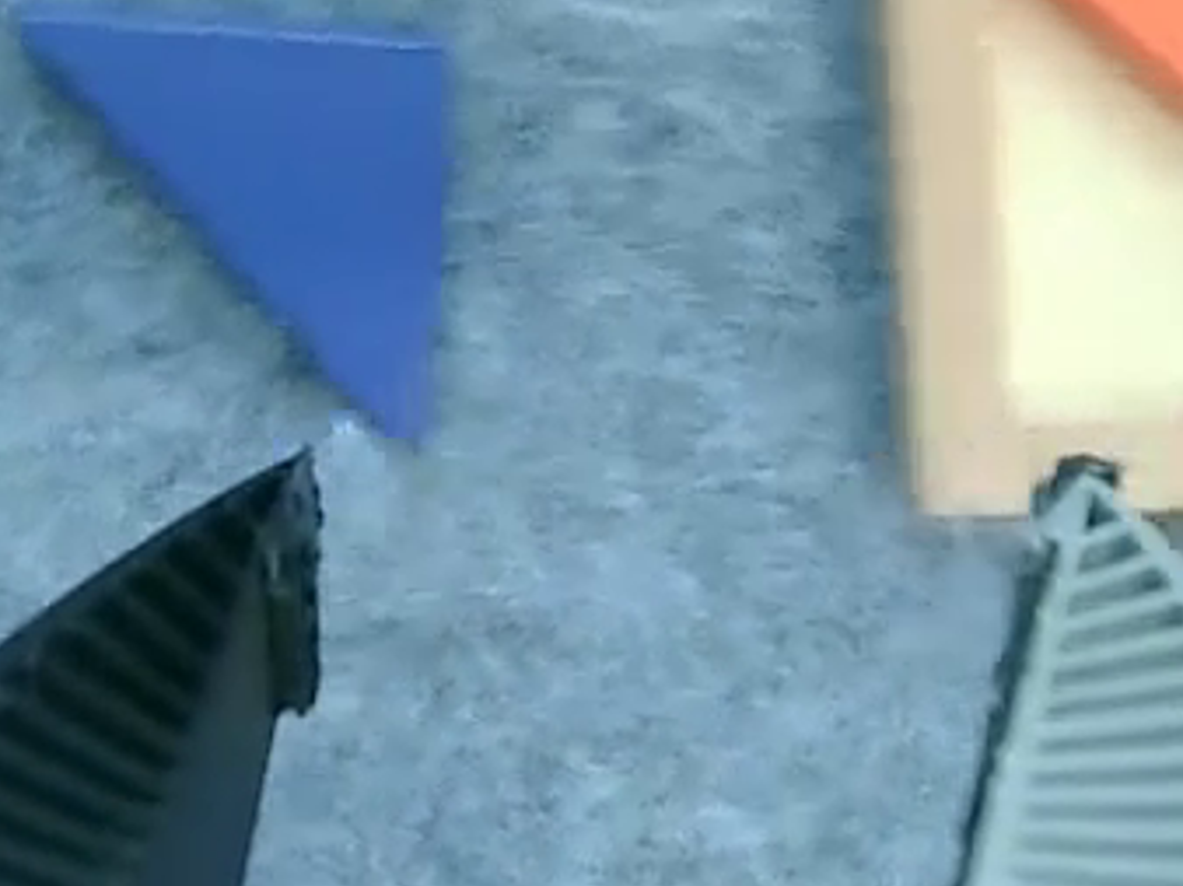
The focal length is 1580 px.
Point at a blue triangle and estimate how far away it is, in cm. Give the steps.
Location: (295, 145)
Edge pixels: (206, 236), (419, 39)
Span in the image = sqrt((419 - 206)**2 + (236 - 39)**2) = 290 px
Real span ~ 3.1 cm
Depth = focal length * real span / span in the image = 1580 * 3.1 / 290 = 16.9 cm
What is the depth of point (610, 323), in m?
0.174
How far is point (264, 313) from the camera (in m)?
0.176
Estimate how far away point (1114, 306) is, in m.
0.167
